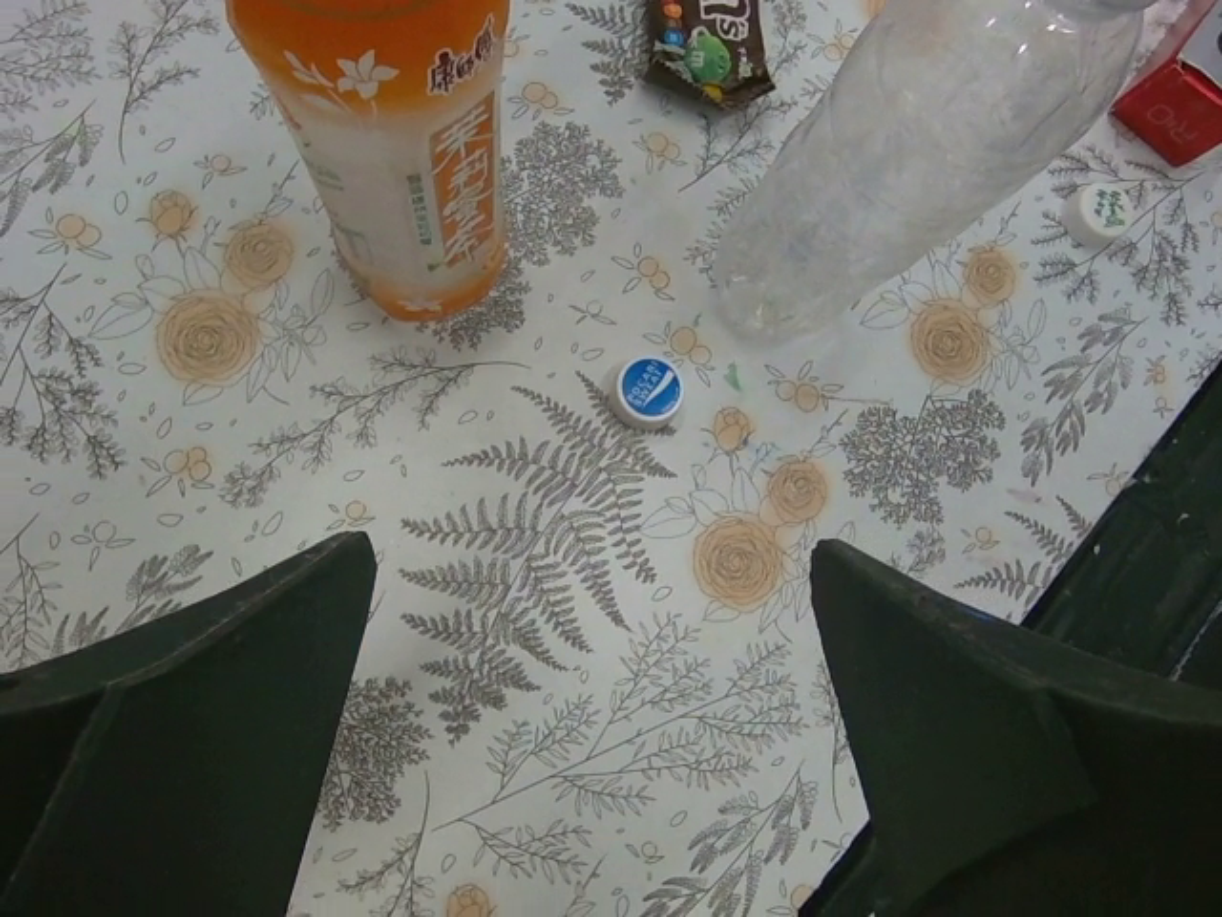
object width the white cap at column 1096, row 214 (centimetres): 3.2
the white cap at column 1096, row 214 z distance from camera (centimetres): 35.8
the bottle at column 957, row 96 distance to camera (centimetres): 18.0
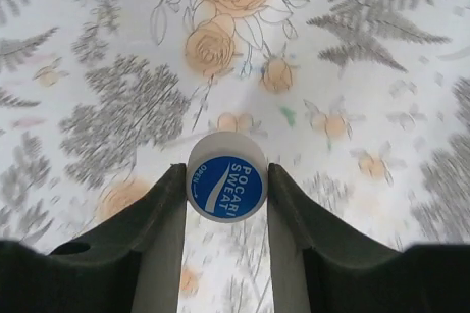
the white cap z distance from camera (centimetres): 13.3
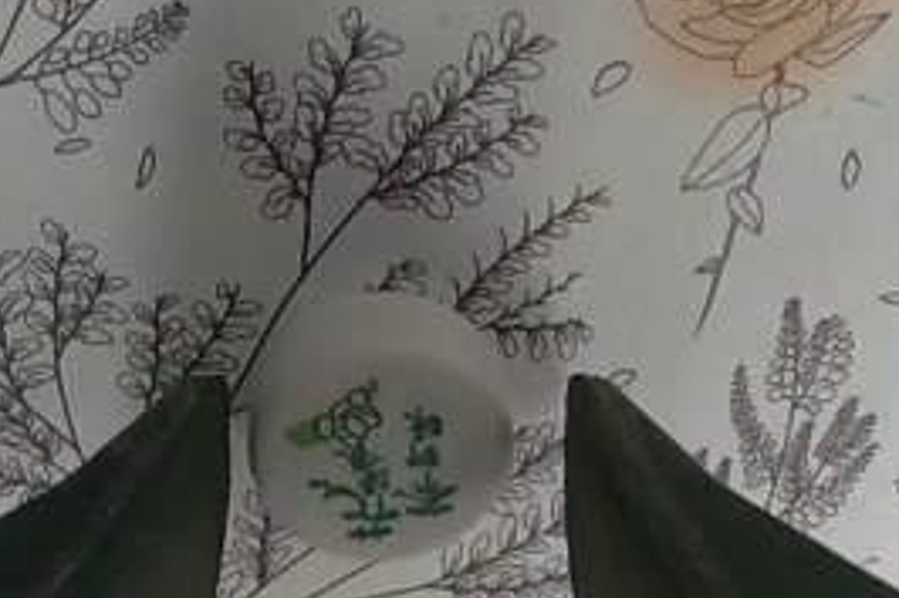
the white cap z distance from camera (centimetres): 14.2
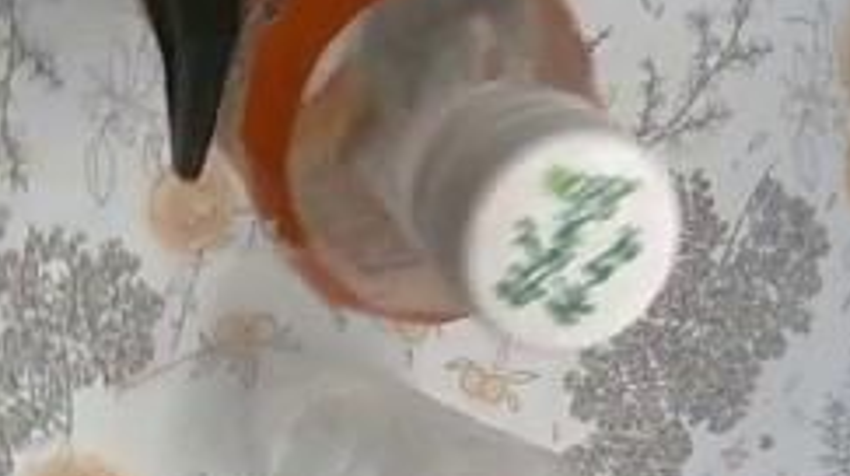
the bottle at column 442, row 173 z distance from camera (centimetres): 17.7
